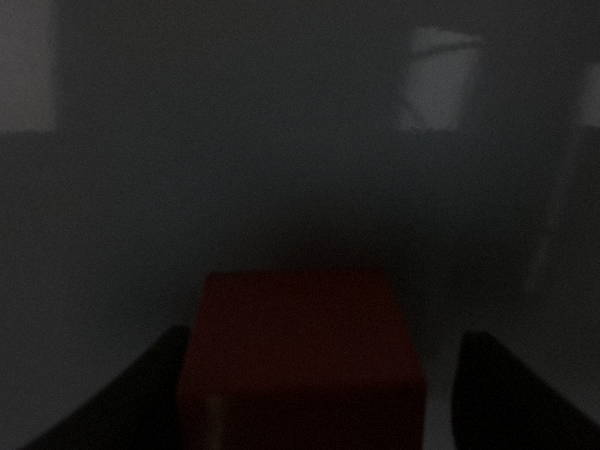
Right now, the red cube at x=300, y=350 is 1.0 centimeters from the gripper tips.
